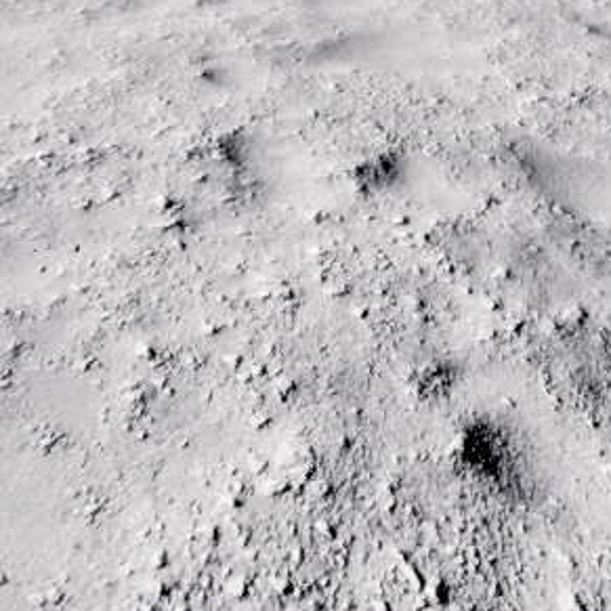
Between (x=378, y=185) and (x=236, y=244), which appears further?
(x=378, y=185)

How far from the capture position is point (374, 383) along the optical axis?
318 cm

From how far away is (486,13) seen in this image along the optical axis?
293 inches

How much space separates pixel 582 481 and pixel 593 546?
290 mm

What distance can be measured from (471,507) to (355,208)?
212 centimetres

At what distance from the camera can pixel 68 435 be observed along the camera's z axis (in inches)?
108

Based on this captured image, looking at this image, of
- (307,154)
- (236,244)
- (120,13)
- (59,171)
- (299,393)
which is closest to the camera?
(299,393)

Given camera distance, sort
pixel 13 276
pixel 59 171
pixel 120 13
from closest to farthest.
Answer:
pixel 13 276
pixel 59 171
pixel 120 13

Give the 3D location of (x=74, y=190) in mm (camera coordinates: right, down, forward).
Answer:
(-1510, -754, 4186)

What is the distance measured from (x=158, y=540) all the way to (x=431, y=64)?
531 centimetres

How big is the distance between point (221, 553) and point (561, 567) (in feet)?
4.02

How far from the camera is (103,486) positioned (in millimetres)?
2605

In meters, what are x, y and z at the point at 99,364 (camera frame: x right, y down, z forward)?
(-0.97, 0.27, 3.08)

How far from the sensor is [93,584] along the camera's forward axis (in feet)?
7.59

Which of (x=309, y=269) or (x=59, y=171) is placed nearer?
(x=309, y=269)

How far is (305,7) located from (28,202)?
477cm

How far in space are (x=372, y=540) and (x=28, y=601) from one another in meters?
1.22

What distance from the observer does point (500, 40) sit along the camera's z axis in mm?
6843

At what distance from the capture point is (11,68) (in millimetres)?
5662

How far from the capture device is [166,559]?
95.2 inches

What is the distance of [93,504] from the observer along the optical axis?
8.33ft

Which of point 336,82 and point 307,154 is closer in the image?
point 307,154

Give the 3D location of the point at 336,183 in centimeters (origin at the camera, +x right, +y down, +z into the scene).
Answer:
(19, -83, 453)
